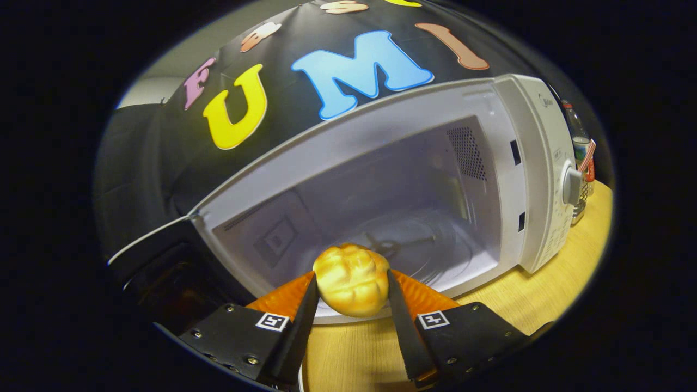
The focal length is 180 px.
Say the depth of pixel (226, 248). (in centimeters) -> 15.4 centimeters.
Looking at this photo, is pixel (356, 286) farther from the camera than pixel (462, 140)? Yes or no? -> No.
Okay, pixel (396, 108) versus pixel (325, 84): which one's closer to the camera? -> Pixel (396, 108).
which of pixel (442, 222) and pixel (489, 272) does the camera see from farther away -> Pixel (442, 222).
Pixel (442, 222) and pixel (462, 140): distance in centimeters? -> 16.5 centimeters.
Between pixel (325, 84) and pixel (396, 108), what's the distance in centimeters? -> 40.3 centimeters.
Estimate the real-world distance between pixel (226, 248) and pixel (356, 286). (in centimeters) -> 14.7 centimeters.
